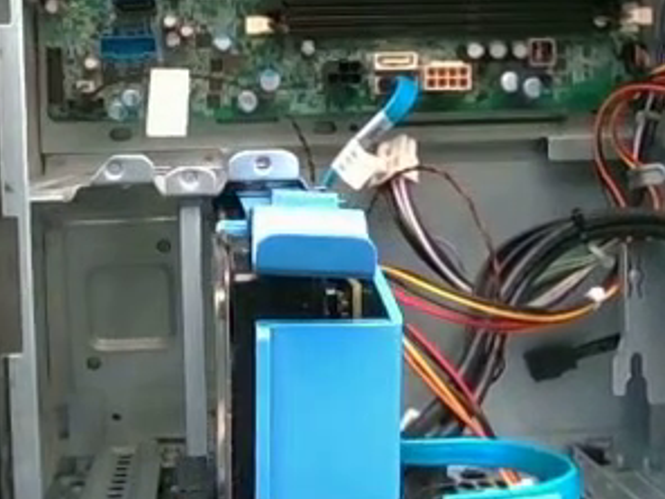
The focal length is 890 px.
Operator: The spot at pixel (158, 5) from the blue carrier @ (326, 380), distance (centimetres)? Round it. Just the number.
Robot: 26
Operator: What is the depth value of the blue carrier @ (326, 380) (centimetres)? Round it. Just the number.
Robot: 12
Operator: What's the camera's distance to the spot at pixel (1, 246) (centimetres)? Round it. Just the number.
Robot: 20
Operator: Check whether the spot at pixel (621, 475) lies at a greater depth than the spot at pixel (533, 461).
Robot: yes
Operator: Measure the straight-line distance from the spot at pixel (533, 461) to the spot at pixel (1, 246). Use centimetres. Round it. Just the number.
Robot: 16
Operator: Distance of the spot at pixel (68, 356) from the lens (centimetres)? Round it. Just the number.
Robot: 37
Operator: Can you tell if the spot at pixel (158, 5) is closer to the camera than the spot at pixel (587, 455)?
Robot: yes
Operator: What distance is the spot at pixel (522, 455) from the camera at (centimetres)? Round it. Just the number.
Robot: 26
